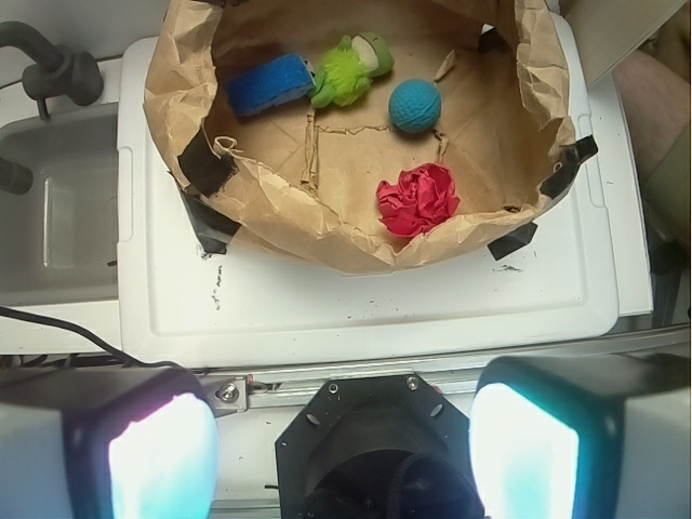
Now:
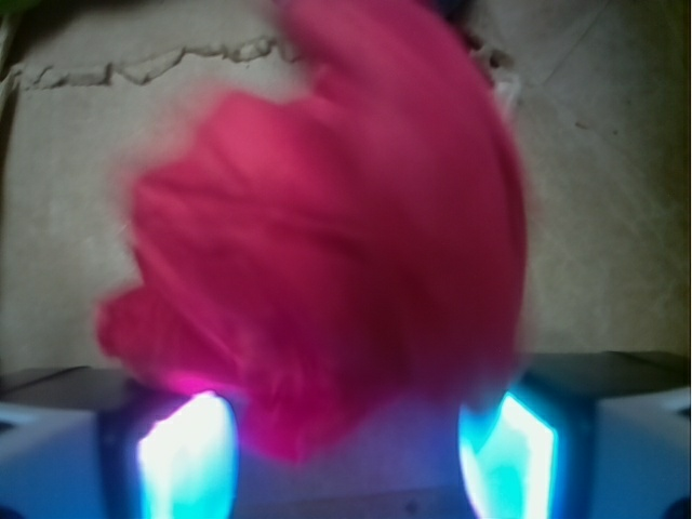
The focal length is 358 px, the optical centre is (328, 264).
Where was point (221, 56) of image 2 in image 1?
[374, 129]
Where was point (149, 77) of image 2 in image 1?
[356, 132]
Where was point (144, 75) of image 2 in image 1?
[355, 132]
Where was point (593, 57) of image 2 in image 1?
[468, 133]
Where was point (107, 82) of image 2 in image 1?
[345, 132]
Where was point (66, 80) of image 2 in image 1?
[333, 130]
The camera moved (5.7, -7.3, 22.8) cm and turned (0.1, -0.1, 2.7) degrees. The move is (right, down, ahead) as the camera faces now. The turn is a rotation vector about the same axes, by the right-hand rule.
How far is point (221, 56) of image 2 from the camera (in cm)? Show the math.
In image 1: (374, 129)
Lens distortion: too large to triangulate
Depth: about 7.4 cm
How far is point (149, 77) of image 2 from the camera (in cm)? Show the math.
In image 1: (356, 132)
Lens distortion: too large to triangulate
Depth: about 7.3 cm
